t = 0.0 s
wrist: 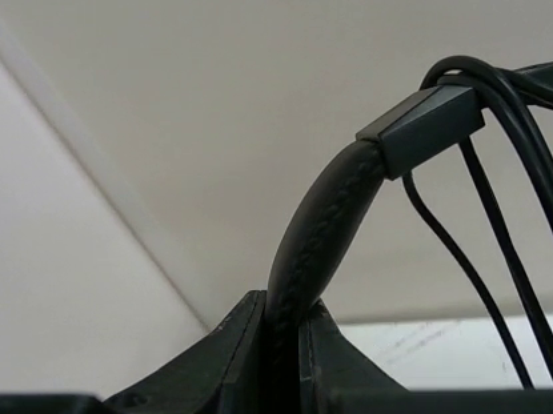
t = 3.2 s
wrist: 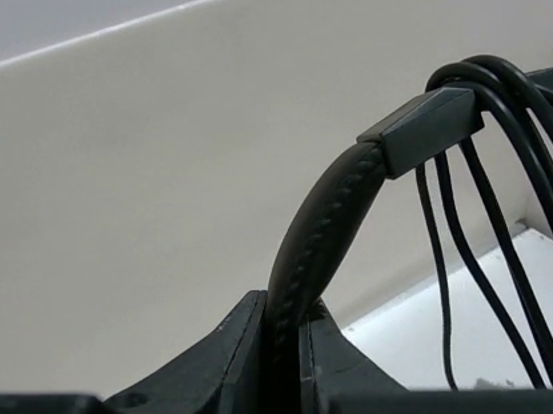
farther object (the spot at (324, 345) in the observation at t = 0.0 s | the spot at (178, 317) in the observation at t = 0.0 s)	spot at (178, 317) in the observation at t = 0.0 s
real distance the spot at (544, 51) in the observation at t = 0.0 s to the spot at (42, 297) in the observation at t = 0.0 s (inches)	19.0
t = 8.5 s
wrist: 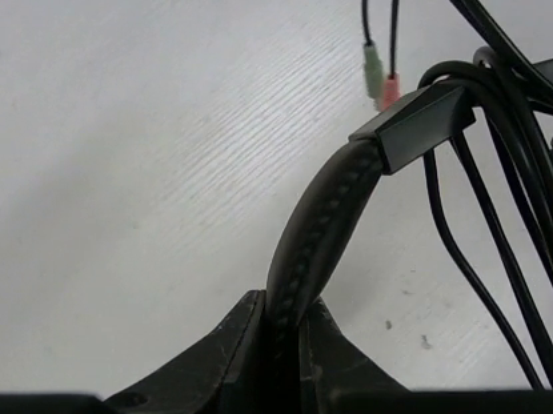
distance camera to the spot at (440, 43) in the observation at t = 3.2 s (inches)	27.7
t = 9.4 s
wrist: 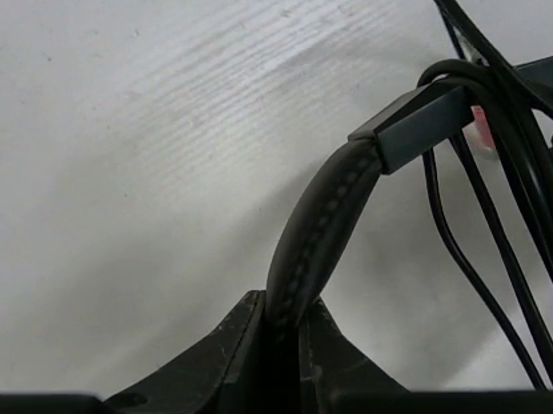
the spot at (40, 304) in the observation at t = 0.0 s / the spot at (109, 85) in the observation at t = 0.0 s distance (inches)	8.4
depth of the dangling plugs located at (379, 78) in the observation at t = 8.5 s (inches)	13.9
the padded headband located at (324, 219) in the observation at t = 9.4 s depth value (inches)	4.5
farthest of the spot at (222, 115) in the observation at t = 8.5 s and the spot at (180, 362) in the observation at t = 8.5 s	spot at (222, 115) in the observation at t = 8.5 s
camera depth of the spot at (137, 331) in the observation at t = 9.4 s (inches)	8.0
